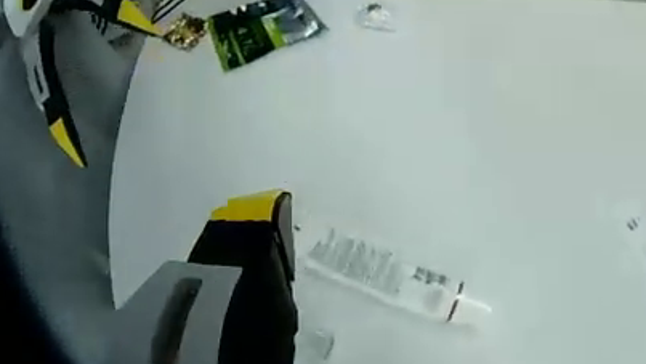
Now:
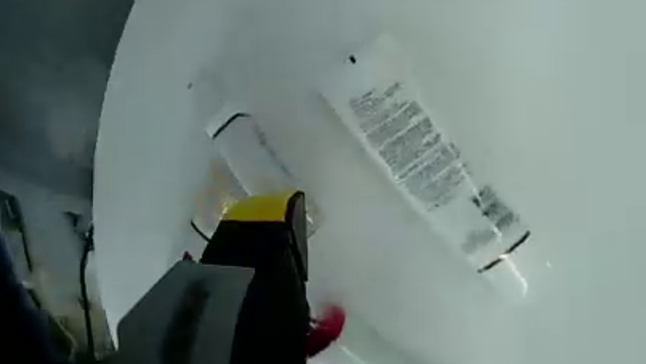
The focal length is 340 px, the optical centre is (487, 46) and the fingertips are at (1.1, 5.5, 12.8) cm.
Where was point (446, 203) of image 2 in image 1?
[400, 286]
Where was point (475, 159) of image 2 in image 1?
[402, 252]
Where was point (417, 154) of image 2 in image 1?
[367, 266]
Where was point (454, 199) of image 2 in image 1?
[403, 282]
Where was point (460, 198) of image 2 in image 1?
[406, 279]
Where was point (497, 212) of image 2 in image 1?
[434, 279]
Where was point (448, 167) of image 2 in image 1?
[388, 264]
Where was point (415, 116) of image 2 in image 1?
[354, 244]
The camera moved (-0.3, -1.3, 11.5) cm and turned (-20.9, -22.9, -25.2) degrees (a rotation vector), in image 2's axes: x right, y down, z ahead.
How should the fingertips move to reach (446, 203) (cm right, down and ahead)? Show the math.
Same point in image 1: (400, 286)
Lens distortion: too large to triangulate
Depth by eye ~ 17.7 cm
Right of the camera ~ -2.3 cm
Down from the camera ~ 8.9 cm
From the fingertips = (right, down, depth) - fingertips = (-2.3, 8.9, 17.7) - (1.1, 5.5, 12.8) = (-3.4, 3.4, 4.9) cm
Is that point where the fingertips would close? no
